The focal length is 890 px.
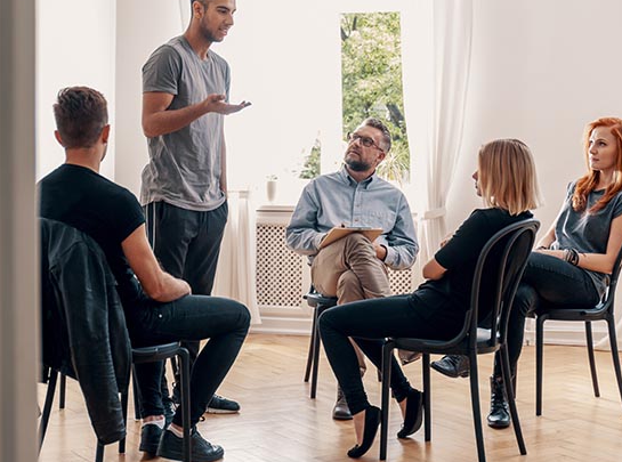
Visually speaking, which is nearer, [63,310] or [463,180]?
[63,310]

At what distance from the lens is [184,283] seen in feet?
8.86

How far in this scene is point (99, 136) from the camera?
250 cm

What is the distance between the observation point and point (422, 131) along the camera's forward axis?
5.34 m

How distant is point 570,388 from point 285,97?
2657mm

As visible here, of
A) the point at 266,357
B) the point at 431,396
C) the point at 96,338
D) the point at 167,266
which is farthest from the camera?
the point at 266,357

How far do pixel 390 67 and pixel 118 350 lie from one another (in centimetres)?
373

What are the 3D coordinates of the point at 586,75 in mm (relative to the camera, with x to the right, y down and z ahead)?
(1592, -899, 5148)

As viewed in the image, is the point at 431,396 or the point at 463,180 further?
the point at 463,180

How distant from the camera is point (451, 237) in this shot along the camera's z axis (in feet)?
9.22

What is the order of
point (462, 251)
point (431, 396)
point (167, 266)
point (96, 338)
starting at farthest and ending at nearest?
point (431, 396), point (167, 266), point (462, 251), point (96, 338)

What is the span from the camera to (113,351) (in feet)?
7.74

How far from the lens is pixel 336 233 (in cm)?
352

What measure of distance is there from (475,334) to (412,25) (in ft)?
9.93

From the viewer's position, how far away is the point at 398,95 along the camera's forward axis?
5.69 meters

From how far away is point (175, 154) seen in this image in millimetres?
3311

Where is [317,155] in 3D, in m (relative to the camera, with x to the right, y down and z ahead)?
(0.04, -0.49, 5.73)

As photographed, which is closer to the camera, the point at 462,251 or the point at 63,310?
the point at 63,310

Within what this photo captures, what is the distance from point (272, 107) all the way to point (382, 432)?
10.8ft

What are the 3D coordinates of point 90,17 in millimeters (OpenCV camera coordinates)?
(-1345, -1303, 5383)

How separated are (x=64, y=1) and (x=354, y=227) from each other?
8.34 ft

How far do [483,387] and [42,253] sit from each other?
2321 millimetres

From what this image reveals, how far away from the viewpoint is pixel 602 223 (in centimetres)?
356
